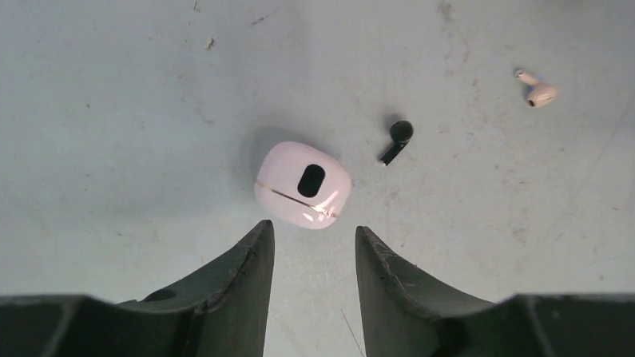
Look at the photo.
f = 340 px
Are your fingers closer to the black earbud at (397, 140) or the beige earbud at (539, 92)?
The black earbud

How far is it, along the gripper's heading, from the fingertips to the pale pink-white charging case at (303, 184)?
Roughly 4.4 centimetres

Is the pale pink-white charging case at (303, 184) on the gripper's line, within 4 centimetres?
Yep

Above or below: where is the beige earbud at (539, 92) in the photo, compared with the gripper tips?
Above

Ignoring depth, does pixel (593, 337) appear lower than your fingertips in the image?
Yep

